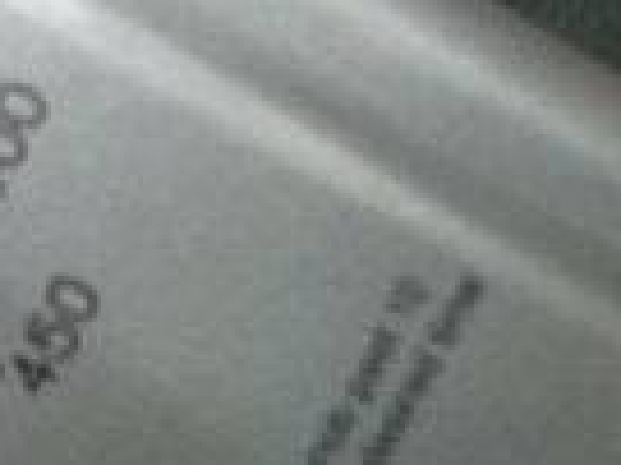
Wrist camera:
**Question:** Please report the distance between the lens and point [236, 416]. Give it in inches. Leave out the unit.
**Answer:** 2.9

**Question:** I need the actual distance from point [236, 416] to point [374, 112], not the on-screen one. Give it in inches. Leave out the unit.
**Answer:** 0.7

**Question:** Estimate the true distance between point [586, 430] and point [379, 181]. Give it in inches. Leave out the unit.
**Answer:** 0.7

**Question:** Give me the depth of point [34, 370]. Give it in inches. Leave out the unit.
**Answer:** 2.9

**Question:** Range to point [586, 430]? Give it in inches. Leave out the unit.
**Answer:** 2.8

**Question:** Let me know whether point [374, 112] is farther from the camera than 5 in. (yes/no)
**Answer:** no

